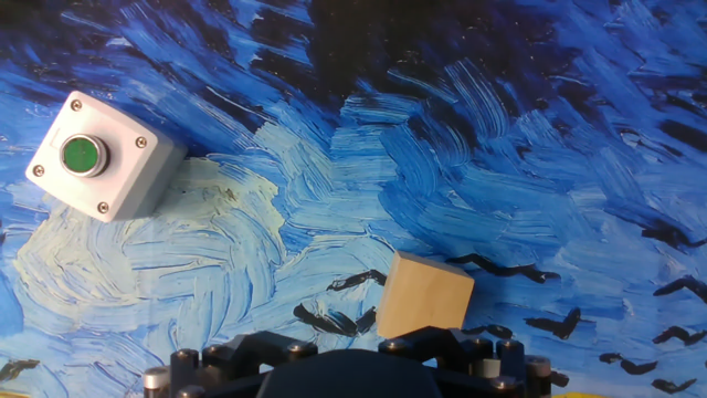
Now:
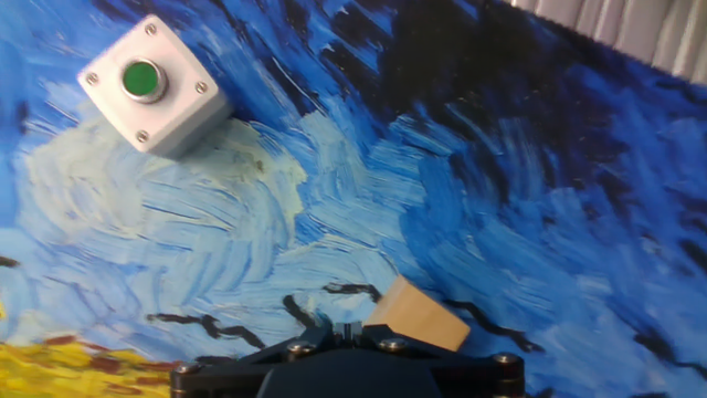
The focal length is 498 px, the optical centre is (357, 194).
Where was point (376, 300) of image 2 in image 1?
[382, 282]
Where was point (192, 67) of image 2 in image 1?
[126, 126]
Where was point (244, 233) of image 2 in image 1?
[237, 262]
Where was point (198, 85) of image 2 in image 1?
[137, 141]
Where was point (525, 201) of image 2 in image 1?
[494, 139]
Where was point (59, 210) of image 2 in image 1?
[58, 300]
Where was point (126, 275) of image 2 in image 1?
[140, 339]
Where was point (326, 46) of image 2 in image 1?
[254, 58]
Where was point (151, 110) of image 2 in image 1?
[102, 179]
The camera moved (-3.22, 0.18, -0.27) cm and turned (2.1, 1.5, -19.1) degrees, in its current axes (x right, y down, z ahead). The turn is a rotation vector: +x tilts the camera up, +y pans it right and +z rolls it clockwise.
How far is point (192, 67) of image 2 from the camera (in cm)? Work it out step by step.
Same point in image 1: (126, 126)
Lens distortion: small
Corrected for the turn = (126, 126) rotated by (-2.1, -1.5, 19.1) degrees = (144, 69)
Disparity in x = 144 - 192 = -48 px
Pixels from centre = 144 - 357 = -213 px
Depth = (focal length * move right - pixels from centre * move ahead) / disparity = (498 * (-3.22) - (-213) * (-0.27)) / (-48) = (-1603.56 - 57.51) / (-48) = -1661.07 / (-48) = 34.6 cm
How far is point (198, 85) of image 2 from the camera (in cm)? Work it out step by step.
Same point in image 1: (137, 141)
Lens distortion: small
Corrected for the turn = (137, 141) rotated by (-2.1, -1.5, 19.1) degrees = (150, 87)
Disparity in x = 150 - 198 = -48 px
Pixels from centre = 150 - 357 = -207 px
Depth = (focal length * move right - pixels from centre * move ahead) / disparity = (498 * (-3.22) - (-207) * (-0.27)) / (-48) = (-1603.56 - 55.89) / (-48) = -1659.45 / (-48) = 34.6 cm
